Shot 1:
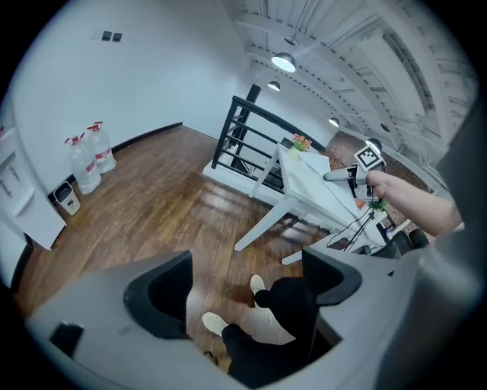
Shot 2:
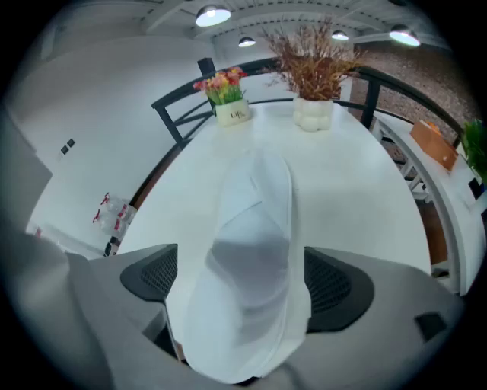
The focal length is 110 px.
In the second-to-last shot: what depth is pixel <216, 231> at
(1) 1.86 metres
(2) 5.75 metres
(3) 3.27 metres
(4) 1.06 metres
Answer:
(4)
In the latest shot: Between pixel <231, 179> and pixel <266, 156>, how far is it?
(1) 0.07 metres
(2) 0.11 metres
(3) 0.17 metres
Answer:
(1)
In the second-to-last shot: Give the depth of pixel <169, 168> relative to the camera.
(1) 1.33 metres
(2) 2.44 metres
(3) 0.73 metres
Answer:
(1)
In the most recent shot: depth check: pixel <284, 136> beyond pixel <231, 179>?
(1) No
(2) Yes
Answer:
(2)
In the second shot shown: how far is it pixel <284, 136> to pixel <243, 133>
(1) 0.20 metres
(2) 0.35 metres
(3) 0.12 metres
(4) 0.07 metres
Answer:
(3)
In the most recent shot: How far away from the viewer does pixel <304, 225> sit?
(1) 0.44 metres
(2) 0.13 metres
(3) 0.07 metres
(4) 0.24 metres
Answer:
(2)
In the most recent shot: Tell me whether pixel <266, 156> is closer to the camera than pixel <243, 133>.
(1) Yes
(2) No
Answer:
(1)
